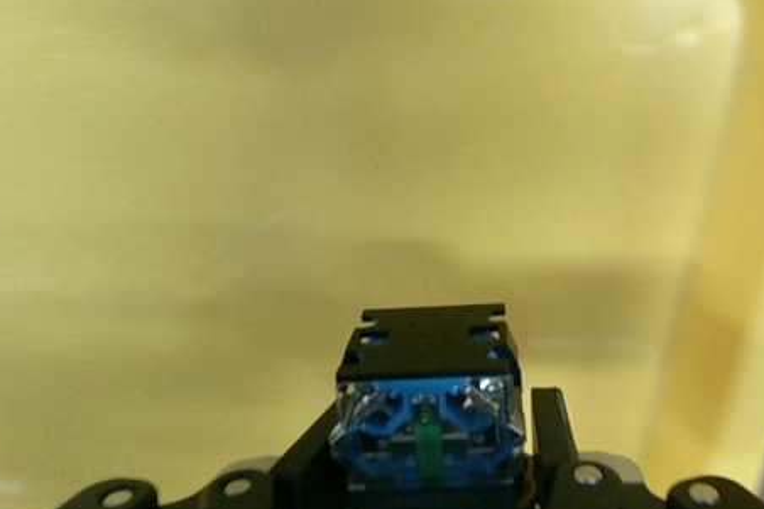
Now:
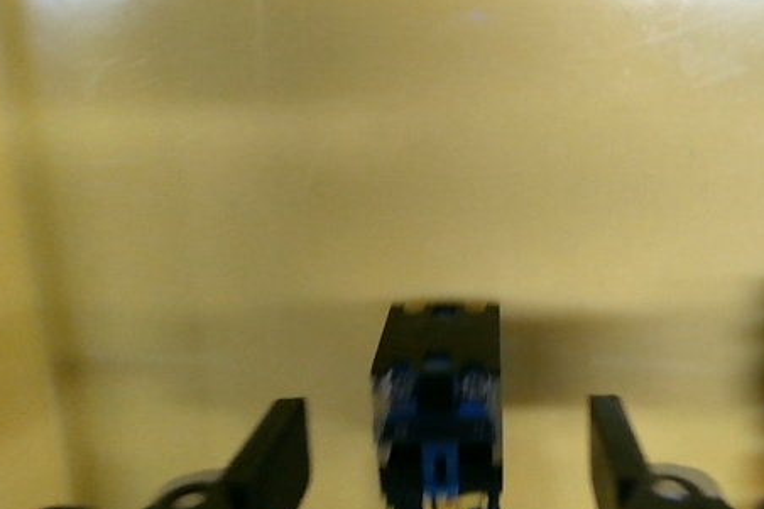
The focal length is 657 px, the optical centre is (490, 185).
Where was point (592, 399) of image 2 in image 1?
on the gripper
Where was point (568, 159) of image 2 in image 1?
[192, 115]
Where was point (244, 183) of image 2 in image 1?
out of view
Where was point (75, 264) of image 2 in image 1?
out of view
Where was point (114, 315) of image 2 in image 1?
out of view
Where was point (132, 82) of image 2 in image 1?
out of view
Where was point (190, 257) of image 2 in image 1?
out of view
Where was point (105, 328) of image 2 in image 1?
out of view
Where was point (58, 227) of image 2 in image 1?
out of view
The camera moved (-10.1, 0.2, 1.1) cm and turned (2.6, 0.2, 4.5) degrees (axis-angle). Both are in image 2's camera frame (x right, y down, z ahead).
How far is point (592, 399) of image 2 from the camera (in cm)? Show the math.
Match in image 1: it moves with the camera, so can't triangulate
Estimated depth: about 15.0 cm
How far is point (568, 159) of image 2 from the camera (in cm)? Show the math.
Match in image 1: (192, 115)
Lens distortion: small
Without the rotation = (192, 115) rotated by (-2.6, -0.2, -4.5) degrees = (187, 169)
Disparity in x = 187 - 568 = -381 px
Pixels from centre = 187 - 490 = -303 px
Depth = (focal length * move right - pixels from centre * move ahead) / disparity = (657 * (-10.1) - (-303) * 1.1) / (-381) = (-6635.7 - (-333.3)) / (-381) = -6302.4 / (-381) = 16.5 cm
